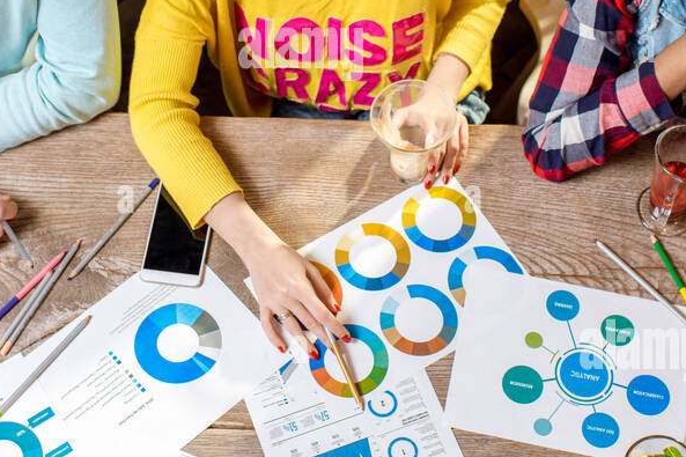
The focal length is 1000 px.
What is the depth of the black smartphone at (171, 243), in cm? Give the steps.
Edge pixels: (166, 191), (145, 281)
Actual span across the line of sight ≈ 12.7 cm
Apparent span = √((166 - 145)² + (281 - 191)²) = 92 px
Depth = focal length × actual span / apparent span = 1000 × 12.7 / 92 = 138.0 cm
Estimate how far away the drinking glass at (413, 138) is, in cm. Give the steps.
Edge pixels: (388, 85), (431, 171)
Actual span across the line of sight ≈ 14.2 cm
Apparent span = √((431 - 388)² + (171 - 85)²) = 96 px
Depth = focal length × actual span / apparent span = 1000 × 14.2 / 96 = 147.9 cm
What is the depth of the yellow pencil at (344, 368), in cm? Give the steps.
Edge pixels: (327, 329), (365, 408)
Actual span across the line of sight ≈ 11.1 cm
Apparent span = √((365 - 327)² + (408 - 329)²) = 88 px
Depth = focal length × actual span / apparent span = 1000 × 11.1 / 88 = 126.1 cm
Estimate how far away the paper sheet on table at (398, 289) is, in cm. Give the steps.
Edge pixels: (310, 370), (514, 256)
Actual span across the line of sight ≈ 31.8 cm
Apparent span = √((514 - 310)² + (370 - 256)²) = 234 px
Depth = focal length × actual span / apparent span = 1000 × 31.8 / 234 = 135.9 cm
